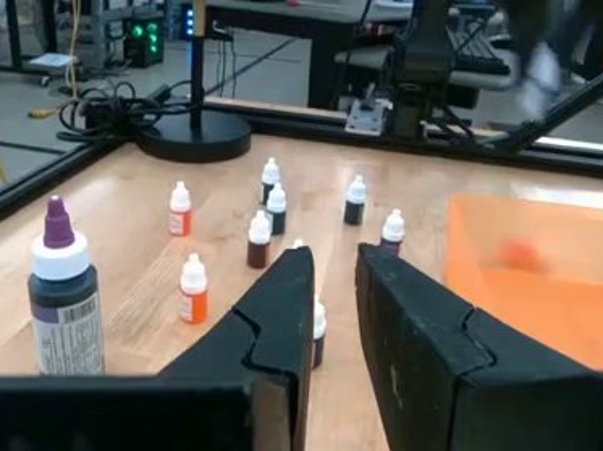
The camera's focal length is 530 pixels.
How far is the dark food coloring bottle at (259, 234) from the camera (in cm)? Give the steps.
Physical size ≈ 4.8 cm
Endpoints: (256, 268), (262, 211)
Apparent size = √((262 − 256)² + (268 − 211)²) = 57 px
Depth = focal length × physical size / apparent size = 530 × 4.8 / 57 = 44.6 cm
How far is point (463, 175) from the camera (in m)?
0.672
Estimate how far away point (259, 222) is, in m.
0.424
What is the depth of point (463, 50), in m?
1.039
